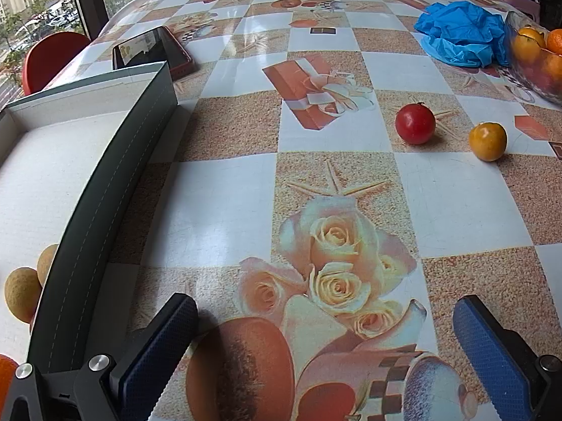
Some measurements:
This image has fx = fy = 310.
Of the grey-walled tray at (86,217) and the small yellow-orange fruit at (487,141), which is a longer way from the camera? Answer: small yellow-orange fruit
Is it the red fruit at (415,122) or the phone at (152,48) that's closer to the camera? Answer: red fruit
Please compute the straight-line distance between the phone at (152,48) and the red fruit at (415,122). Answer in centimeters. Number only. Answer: 27.6
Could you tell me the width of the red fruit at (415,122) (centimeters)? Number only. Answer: 2.3
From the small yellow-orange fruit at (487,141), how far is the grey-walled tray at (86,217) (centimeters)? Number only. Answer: 20.1
